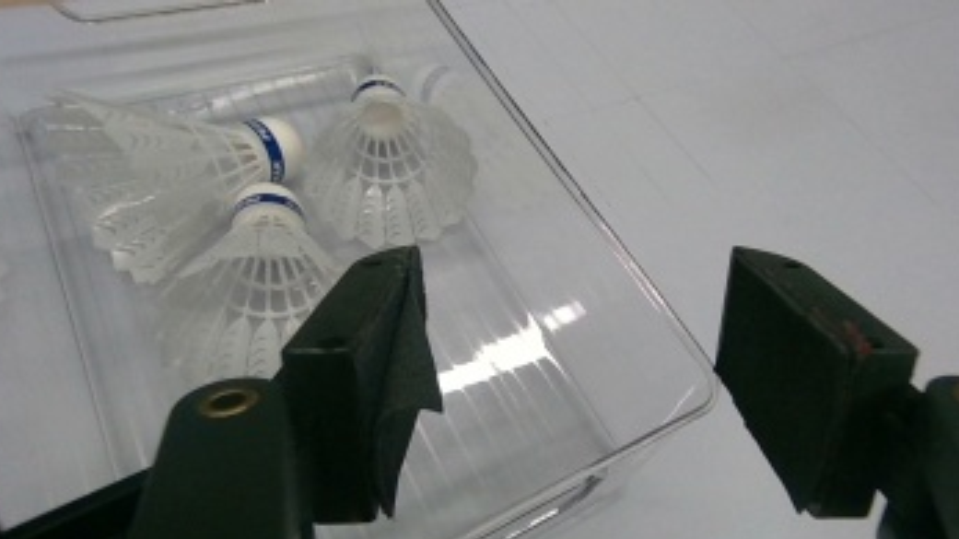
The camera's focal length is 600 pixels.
will need to grip the white shuttlecock at [391, 164], how wide is it
Answer: About 0.062 m.
